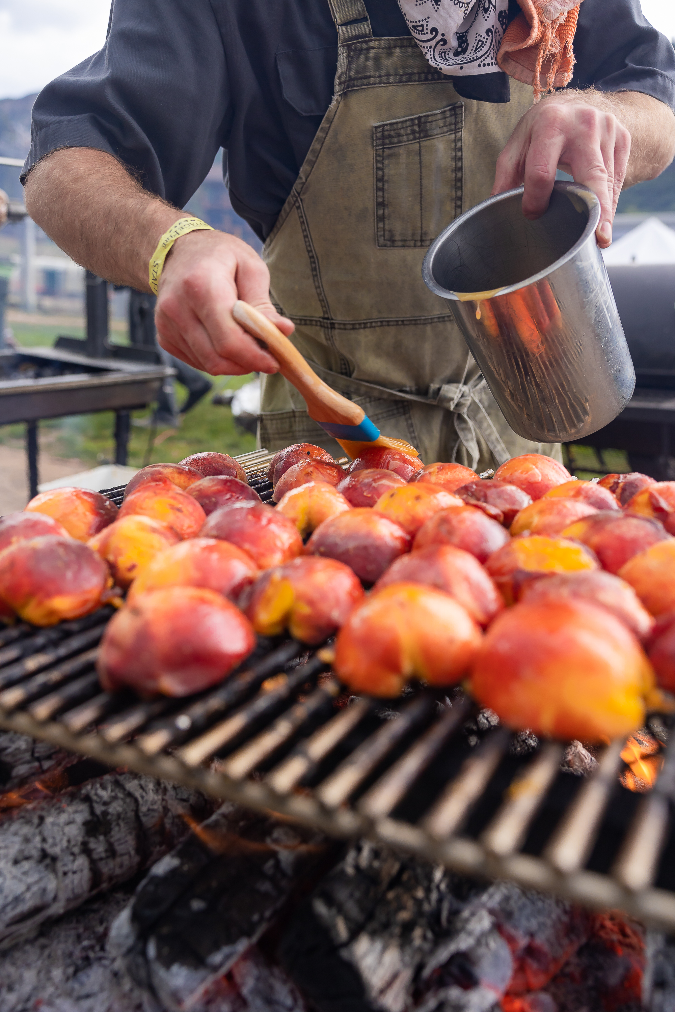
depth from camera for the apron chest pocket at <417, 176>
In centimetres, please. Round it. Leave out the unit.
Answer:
89
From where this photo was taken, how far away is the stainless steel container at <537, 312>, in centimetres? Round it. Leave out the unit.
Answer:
64
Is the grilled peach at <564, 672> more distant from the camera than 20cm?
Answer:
Yes.
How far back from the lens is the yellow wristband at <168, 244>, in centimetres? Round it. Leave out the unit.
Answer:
65
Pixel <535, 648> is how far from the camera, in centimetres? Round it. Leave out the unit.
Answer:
42
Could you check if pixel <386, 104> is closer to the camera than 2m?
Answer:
Yes.
